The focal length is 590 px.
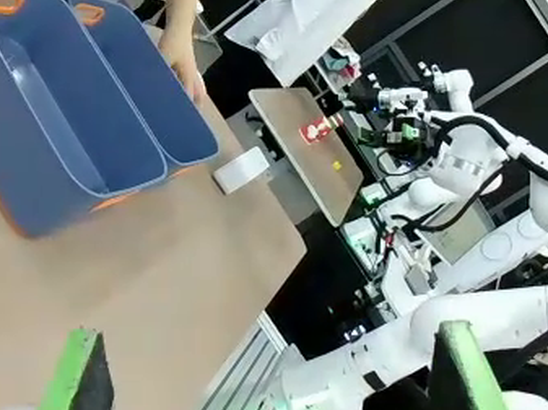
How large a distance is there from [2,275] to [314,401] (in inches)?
28.96

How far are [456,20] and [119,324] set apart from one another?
3.950m

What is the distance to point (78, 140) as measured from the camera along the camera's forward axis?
70.6 cm

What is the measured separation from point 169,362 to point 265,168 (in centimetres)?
50.4

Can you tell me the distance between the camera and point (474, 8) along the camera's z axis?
3897 millimetres

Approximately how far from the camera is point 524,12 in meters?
3.792

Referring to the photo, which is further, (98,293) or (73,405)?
(98,293)

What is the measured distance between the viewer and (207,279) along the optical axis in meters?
0.811

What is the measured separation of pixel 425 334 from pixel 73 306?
2.105 ft

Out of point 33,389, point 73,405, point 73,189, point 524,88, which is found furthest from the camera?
point 524,88

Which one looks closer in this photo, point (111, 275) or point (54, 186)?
point (54, 186)

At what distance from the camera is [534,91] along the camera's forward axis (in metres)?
3.940

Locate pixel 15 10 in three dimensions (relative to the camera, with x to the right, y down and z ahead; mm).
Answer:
(-309, -229, 630)

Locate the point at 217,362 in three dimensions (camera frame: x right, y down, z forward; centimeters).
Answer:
(-7.1, 19.6, 71.5)

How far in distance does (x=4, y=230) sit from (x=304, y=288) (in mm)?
1656

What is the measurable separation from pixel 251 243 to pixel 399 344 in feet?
1.046

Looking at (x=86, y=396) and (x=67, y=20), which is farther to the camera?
(x=67, y=20)

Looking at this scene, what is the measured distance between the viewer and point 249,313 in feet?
2.824

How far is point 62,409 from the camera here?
0.365 ft

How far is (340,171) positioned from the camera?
2.349 m

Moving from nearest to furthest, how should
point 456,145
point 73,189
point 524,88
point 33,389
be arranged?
1. point 33,389
2. point 73,189
3. point 456,145
4. point 524,88

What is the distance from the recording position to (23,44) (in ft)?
2.267

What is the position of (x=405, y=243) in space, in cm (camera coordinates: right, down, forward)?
(55.4, 16.3, 243.8)
